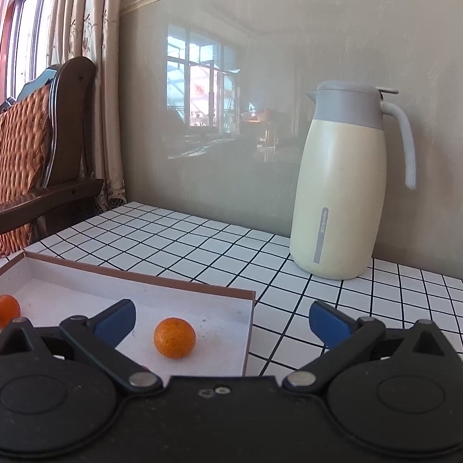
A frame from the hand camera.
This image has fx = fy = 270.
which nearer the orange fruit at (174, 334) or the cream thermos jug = orange fruit
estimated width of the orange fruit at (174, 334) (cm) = 3.8
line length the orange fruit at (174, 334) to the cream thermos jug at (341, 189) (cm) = 25.5
